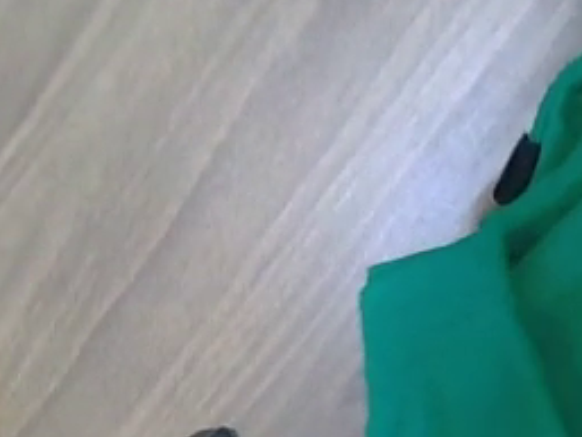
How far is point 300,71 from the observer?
264mm

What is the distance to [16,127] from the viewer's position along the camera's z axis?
0.311 m

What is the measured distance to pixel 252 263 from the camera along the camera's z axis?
28.6 centimetres

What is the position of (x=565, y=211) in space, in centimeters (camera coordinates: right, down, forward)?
(6.4, -0.2, 20.3)

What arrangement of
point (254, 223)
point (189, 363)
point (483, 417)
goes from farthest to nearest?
1. point (189, 363)
2. point (254, 223)
3. point (483, 417)

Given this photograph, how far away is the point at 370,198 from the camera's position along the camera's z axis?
0.264 metres

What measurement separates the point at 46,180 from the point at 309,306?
96 mm

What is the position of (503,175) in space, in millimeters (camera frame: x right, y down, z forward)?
(57, -12, 235)

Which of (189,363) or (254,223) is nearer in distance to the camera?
(254,223)

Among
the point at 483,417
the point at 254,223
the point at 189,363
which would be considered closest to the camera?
the point at 483,417

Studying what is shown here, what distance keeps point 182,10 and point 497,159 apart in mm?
101

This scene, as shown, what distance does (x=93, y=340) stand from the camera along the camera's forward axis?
320 millimetres

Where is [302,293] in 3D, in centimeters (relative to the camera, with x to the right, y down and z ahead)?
(0.4, 2.3, 28.1)

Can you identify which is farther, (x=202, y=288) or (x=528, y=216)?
(x=202, y=288)

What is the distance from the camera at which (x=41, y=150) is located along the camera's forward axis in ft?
1.014

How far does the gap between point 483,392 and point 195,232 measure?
0.128 metres

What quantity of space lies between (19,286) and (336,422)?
0.121m

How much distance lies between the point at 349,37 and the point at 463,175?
49mm

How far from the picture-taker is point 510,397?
0.621ft

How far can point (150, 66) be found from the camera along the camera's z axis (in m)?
0.285

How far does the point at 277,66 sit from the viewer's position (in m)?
0.267

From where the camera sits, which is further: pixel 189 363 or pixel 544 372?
pixel 189 363

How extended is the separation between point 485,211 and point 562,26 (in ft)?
0.177
